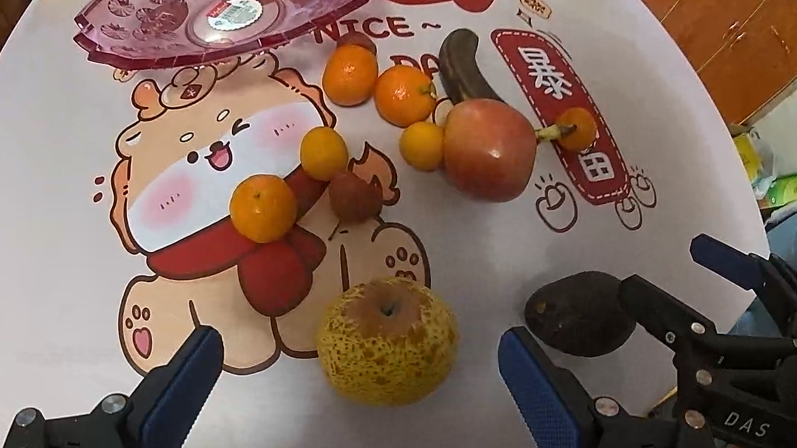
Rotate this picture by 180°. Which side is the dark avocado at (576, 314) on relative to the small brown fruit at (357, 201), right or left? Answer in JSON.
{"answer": "left"}
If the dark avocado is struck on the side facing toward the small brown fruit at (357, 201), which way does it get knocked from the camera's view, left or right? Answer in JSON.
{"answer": "right"}
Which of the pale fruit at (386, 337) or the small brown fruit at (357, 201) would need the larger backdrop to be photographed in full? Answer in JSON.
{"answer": "the pale fruit"}
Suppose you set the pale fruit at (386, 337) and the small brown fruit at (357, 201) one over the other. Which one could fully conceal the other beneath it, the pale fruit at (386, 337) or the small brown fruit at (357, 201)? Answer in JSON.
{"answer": "the pale fruit"}
